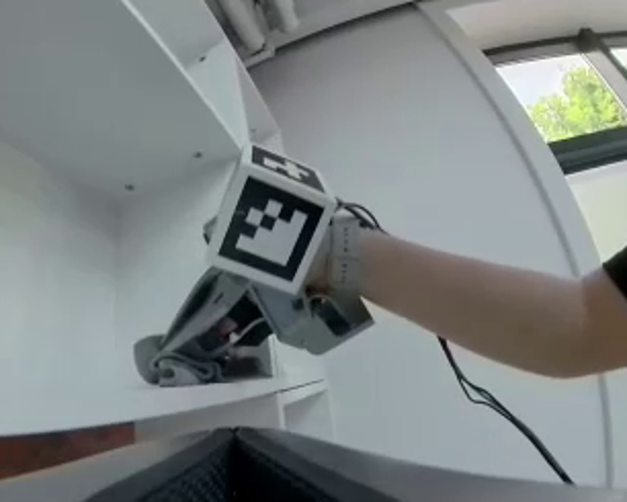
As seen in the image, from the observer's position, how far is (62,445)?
28.2cm

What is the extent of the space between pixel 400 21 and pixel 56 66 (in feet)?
5.304

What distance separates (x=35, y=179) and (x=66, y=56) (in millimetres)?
181

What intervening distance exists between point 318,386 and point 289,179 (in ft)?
1.391

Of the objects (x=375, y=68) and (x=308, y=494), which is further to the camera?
(x=375, y=68)

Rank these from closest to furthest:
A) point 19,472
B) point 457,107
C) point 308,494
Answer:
point 308,494 < point 19,472 < point 457,107

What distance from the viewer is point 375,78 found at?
1.264m

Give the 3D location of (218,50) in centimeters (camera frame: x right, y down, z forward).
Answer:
(-17.3, -41.2, 55.5)

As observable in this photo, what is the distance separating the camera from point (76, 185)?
1.222 feet

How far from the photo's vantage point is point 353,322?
25.3 centimetres

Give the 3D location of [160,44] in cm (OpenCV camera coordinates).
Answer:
(-14.1, -21.3, 25.7)

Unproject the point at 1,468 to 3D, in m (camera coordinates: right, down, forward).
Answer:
(-0.349, 0.254, 0.190)

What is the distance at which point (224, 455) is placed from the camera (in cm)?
8.8

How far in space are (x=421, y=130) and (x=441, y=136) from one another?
0.252 ft

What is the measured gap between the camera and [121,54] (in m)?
0.245

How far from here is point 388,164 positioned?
111.1cm

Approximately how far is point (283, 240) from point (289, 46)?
66.48 inches

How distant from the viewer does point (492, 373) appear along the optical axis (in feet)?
2.635

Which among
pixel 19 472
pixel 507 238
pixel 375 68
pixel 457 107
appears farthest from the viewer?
pixel 375 68

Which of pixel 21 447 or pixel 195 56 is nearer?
pixel 21 447

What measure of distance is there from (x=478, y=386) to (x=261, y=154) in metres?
0.890

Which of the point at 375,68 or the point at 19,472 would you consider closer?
the point at 19,472

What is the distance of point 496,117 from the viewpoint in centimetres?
107.2
